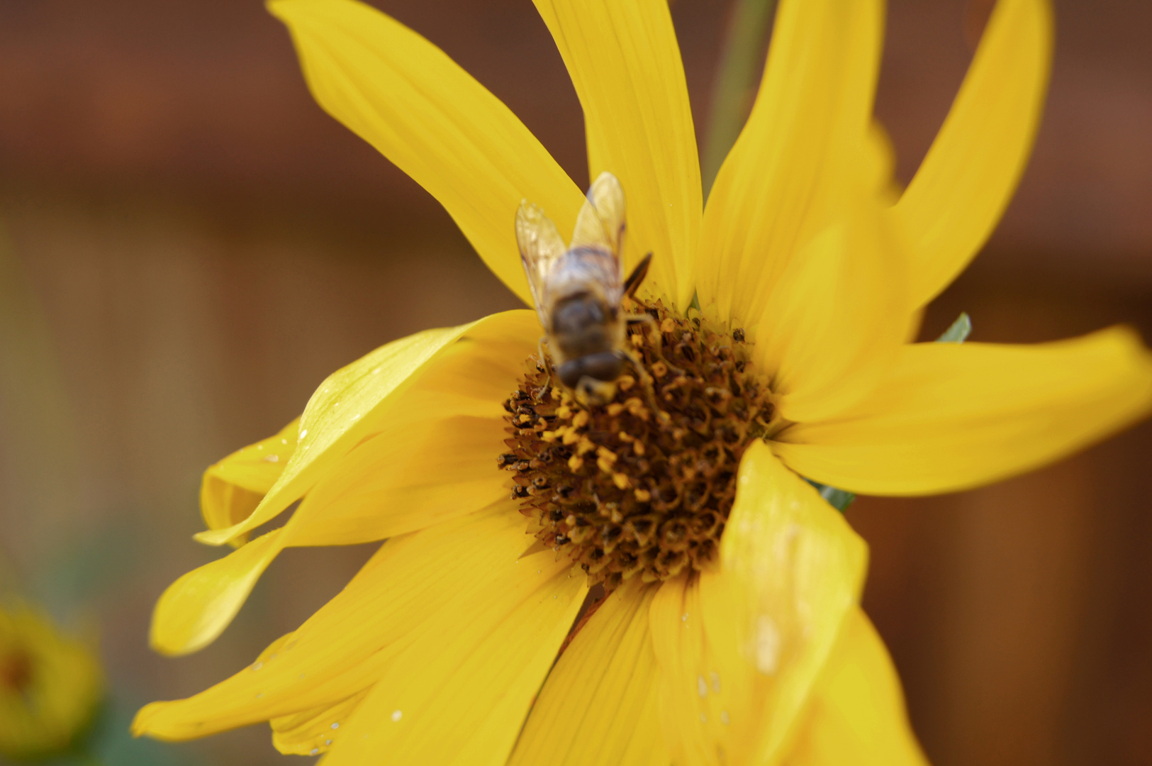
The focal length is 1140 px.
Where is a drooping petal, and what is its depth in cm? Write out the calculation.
Location: (399, 618)
Edges: (136, 733), (568, 563)
Apparent size = sqrt((568 - 136)**2 + (733 - 563)**2) = 464 px
Physical size ~ 2.9 cm
Distance = focal length * physical size / apparent size = 1140 * 2.9 / 464 = 7.1 cm
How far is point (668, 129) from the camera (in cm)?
6.8
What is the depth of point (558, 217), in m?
0.073
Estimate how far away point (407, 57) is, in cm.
6.9
